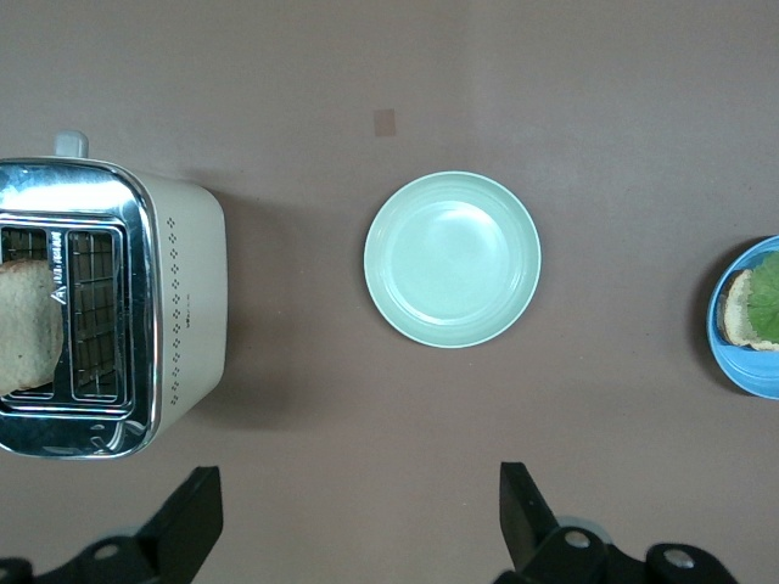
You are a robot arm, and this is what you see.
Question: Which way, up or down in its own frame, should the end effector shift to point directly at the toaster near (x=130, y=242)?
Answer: up

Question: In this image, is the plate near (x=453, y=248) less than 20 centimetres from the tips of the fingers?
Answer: no

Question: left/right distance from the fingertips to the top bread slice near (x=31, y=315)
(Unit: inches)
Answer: left: 11.0

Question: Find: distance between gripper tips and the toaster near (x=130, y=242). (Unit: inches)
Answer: 11.8

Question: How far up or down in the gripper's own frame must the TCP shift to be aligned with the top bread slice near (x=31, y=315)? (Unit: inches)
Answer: up: 1.2

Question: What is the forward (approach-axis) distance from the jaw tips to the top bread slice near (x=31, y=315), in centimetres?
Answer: 21.0

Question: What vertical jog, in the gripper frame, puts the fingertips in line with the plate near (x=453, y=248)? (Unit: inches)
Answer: up: 3.3

